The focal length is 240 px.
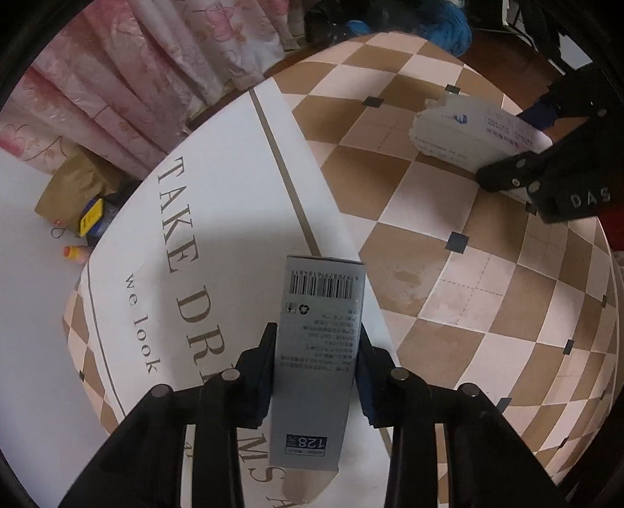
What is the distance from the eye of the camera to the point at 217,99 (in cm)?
75.6

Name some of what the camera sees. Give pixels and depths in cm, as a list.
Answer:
- grey barcode box [317,361]: 9.2 cm
- checkered tablecloth [449,314]: 11.4 cm

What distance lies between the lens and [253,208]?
145 millimetres

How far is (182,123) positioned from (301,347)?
34.99 inches

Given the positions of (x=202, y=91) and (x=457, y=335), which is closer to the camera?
(x=457, y=335)

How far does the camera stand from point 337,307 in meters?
0.095

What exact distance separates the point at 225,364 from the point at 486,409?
0.136 metres

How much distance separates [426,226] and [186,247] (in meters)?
0.151

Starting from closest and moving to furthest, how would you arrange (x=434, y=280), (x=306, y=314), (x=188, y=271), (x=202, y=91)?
1. (x=306, y=314)
2. (x=434, y=280)
3. (x=188, y=271)
4. (x=202, y=91)

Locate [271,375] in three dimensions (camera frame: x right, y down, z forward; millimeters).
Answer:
(-17, 50, 91)

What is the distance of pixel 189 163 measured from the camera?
16.4cm

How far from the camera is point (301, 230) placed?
13.6 cm

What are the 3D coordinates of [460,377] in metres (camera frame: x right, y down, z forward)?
(0.085, 0.069, 0.106)

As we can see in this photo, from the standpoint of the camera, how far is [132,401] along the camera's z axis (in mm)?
135

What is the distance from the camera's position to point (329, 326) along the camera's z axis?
0.094 metres

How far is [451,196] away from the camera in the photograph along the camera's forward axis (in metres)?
0.126

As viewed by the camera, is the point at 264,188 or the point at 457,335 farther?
the point at 264,188
